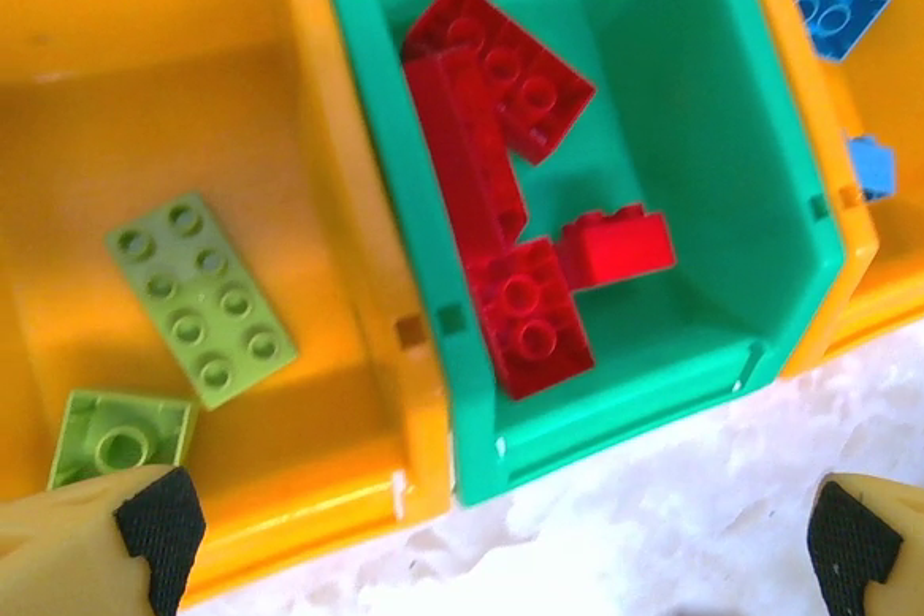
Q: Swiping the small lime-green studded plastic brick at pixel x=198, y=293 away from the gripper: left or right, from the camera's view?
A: left
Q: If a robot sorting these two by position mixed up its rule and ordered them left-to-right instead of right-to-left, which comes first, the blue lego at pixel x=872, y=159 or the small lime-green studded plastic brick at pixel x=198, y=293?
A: the small lime-green studded plastic brick
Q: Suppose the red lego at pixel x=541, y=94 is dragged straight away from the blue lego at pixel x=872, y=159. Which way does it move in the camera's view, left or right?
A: left
